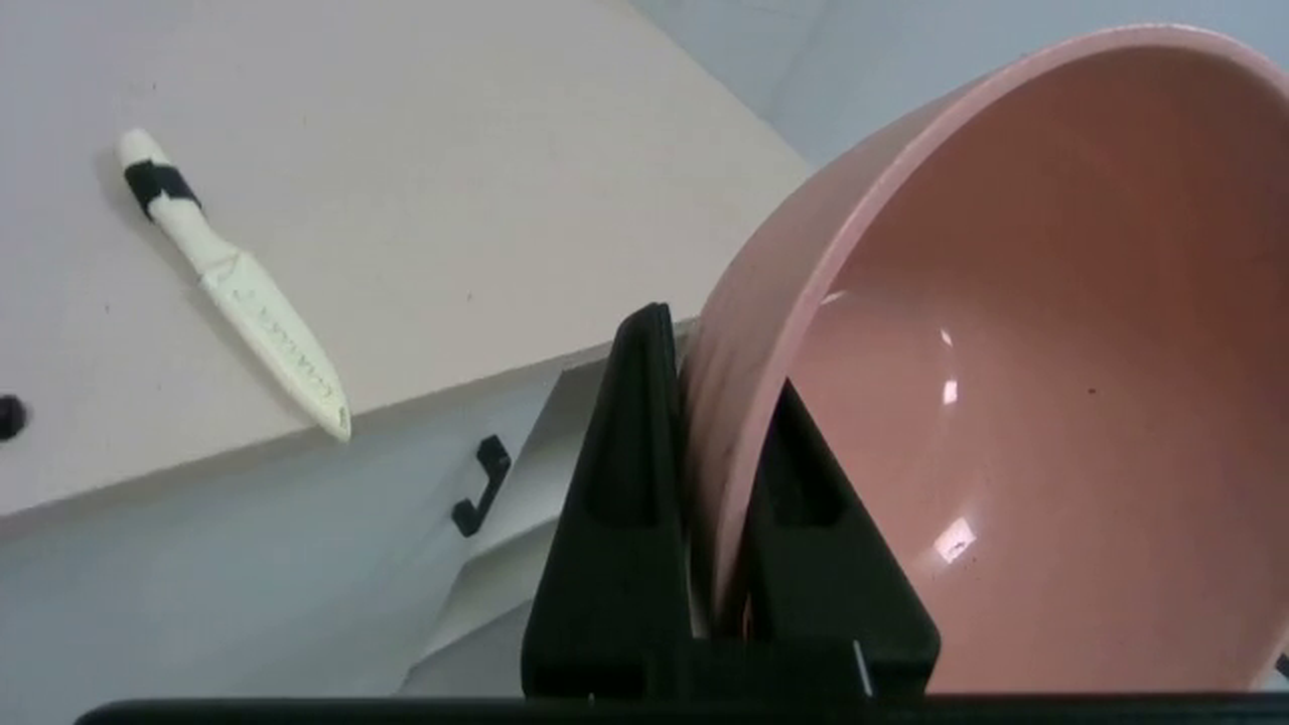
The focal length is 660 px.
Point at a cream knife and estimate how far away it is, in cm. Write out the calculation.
Pixel: (232, 293)
Edges: (215, 304), (262, 266)
Span in the image = √((262 - 215)² + (304 - 266)²) = 60 px
True span ≈ 2.8 cm
Distance from the camera = focal length × true span / span in the image = 660 × 2.8 / 60 = 30.8 cm
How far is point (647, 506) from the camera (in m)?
0.082
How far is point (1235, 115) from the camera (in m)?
0.112
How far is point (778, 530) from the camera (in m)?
0.076
